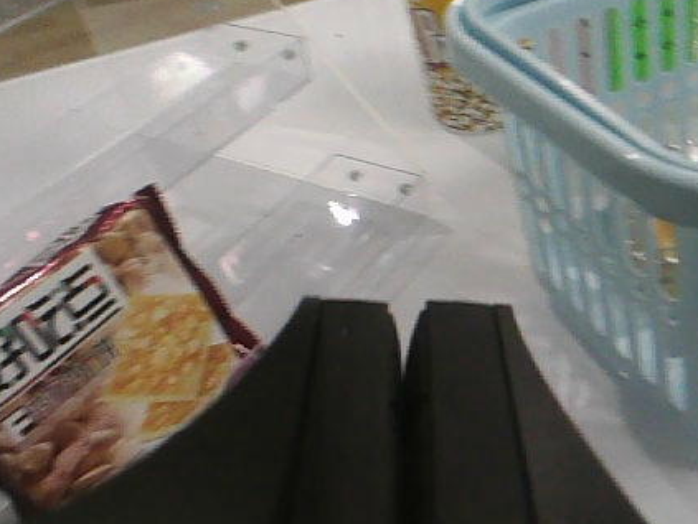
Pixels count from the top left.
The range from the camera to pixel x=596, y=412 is 42 cm.
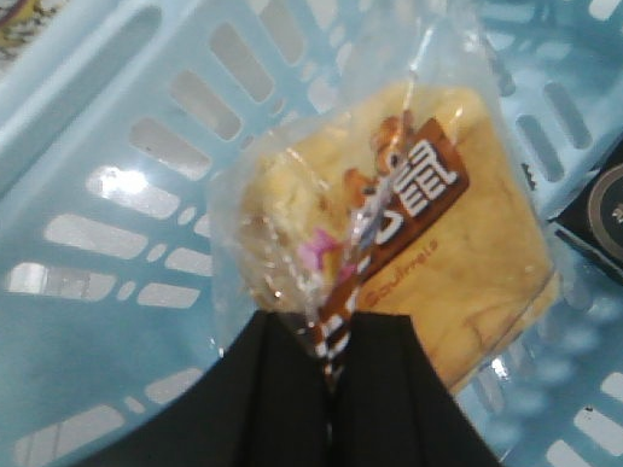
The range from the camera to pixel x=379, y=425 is 8 cm.
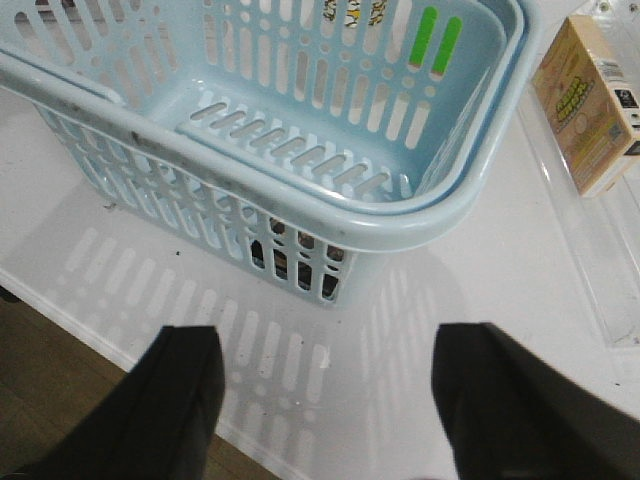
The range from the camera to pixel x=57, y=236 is 41 cm.
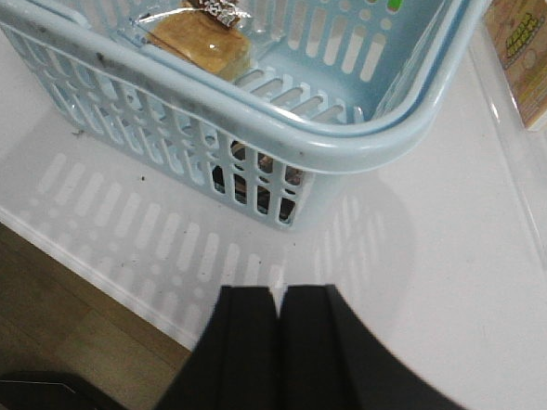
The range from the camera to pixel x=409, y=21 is 36 cm.
